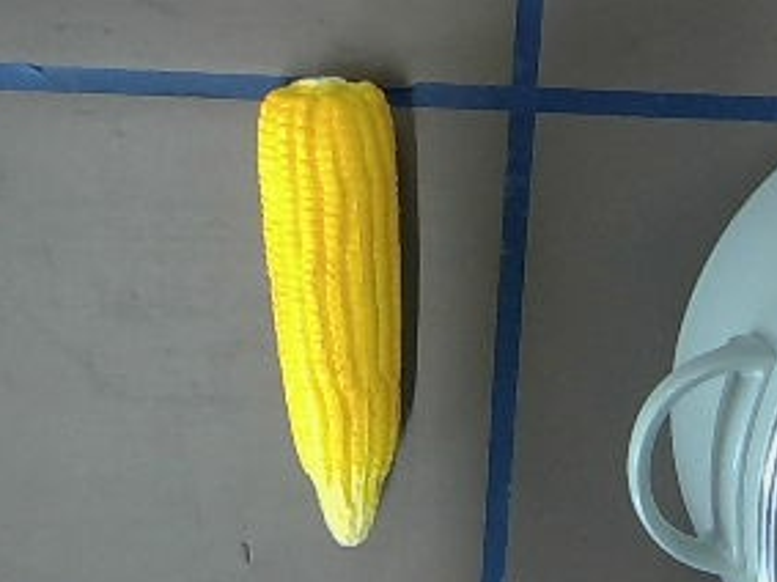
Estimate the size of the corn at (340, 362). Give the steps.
True size ≈ 18.2 cm
Endpoints: (320, 81), (353, 544)
Size in pixels = √((353 − 320)² + (544 − 81)²) = 464 px
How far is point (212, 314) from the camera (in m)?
0.512
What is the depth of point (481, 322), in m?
0.510
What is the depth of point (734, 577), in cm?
39.0
